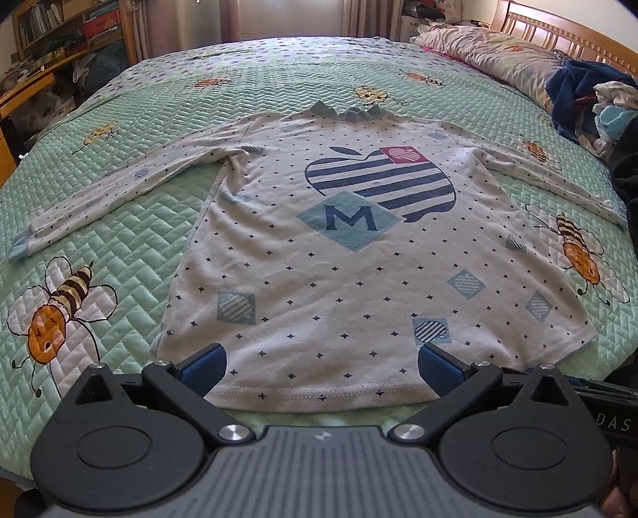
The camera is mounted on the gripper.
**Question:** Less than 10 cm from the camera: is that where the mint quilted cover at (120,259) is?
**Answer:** No.

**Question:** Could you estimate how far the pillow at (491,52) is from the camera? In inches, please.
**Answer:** 33.8 in.

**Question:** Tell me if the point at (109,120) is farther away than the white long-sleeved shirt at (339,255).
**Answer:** Yes.

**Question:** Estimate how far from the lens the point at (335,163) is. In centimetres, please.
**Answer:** 33.6 cm.

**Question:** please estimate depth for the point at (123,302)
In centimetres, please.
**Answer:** 20.9 cm.

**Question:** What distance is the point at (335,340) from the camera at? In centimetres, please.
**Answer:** 19.9 cm.

